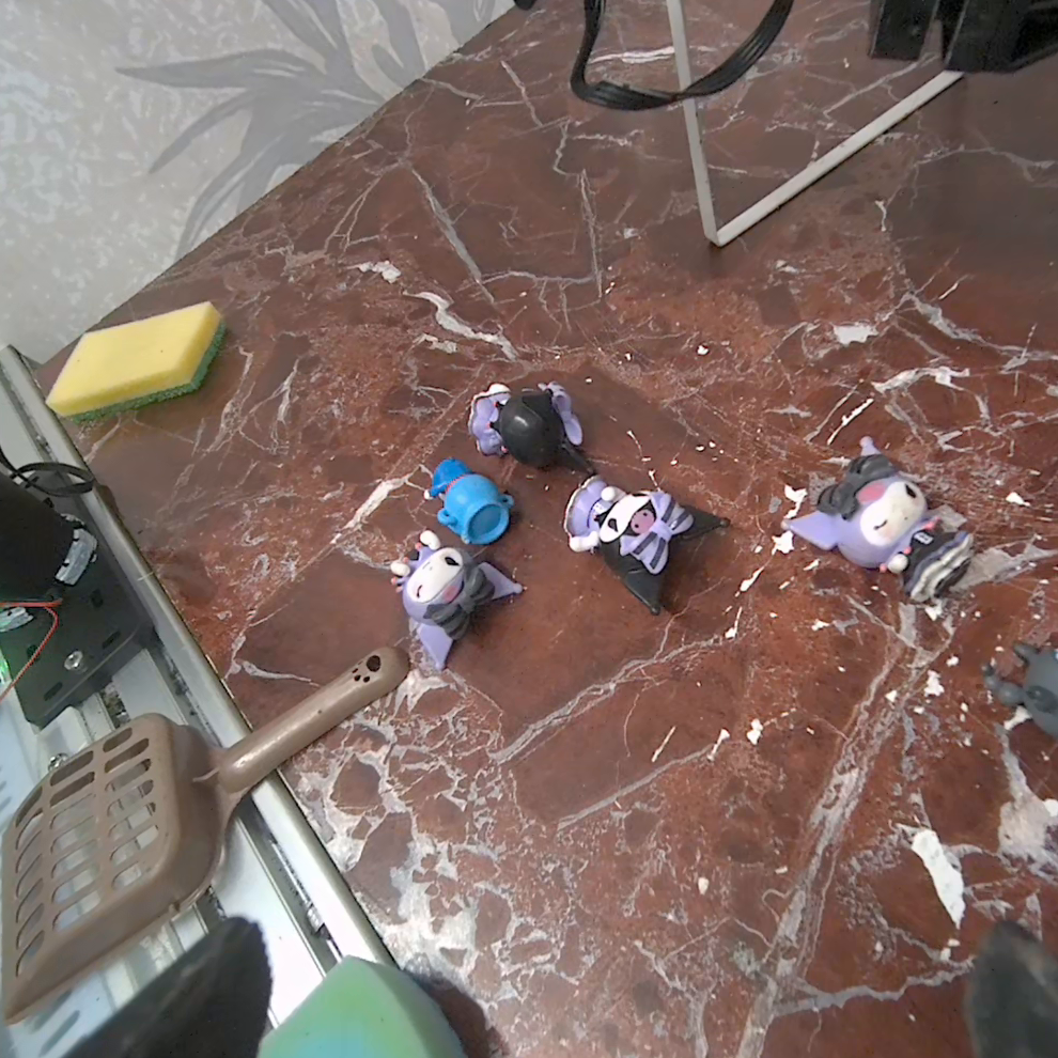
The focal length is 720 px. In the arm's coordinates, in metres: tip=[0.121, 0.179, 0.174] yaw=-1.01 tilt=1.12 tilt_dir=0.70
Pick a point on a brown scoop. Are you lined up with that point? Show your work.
Brown scoop: pixel (111, 843)
Where the gripper would land if lowered vertically: (753, 1038)
Gap right in the picture ~ -0.252 m
Gap up in the picture ~ 0.067 m
Picture right, in the arm's axes = (cos(yaw), sin(yaw)) = (cos(-1.01), sin(-1.01)) = (0.532, -0.847)
Picture up, in the arm's axes = (-sin(yaw), cos(yaw)) = (0.847, 0.532)
Move = gap right * picture right + gap up * picture up = -0.252 * (0.532, -0.847) + 0.067 * (0.847, 0.532) = (-0.077, 0.249) m
New position = tip + move = (0.121, 0.179) + (-0.077, 0.249) = (0.044, 0.428) m
Distance to move = sqrt((-0.077)**2 + 0.249**2) = 0.261 m
Lined up (within 0.02 m)? 0.261 >= 0.02, so no
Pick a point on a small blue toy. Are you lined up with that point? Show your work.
Small blue toy: pixel (475, 504)
Where the gripper would land if lowered vertically: (753, 1038)
Gap right in the picture ~ -0.104 m
Gap up in the picture ~ 0.201 m
Picture right, in the arm's axes = (cos(yaw), sin(yaw)) = (cos(-1.01), sin(-1.01)) = (0.532, -0.847)
Picture up, in the arm's axes = (-sin(yaw), cos(yaw)) = (0.847, 0.532)
Move = gap right * picture right + gap up * picture up = -0.104 * (0.532, -0.847) + 0.201 * (0.847, 0.532) = (0.115, 0.195) m
New position = tip + move = (0.121, 0.179) + (0.115, 0.195) = (0.236, 0.374) m
Distance to move = sqrt(0.115**2 + 0.195**2) = 0.226 m
Lined up (within 0.02 m)? 0.226 >= 0.02, so no
